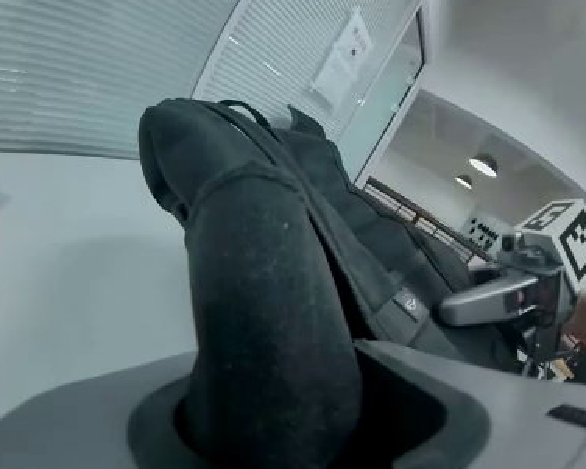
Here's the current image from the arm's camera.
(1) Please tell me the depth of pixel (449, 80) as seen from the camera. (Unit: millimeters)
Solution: 1905 mm
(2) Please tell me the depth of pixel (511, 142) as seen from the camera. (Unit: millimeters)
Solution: 1758 mm
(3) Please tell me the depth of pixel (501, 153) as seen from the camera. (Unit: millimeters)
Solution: 3556 mm
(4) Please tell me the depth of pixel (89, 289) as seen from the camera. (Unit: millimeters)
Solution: 260 mm
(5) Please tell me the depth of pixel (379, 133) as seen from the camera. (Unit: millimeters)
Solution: 2123 mm
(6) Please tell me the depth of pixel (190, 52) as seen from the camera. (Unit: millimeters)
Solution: 558 mm
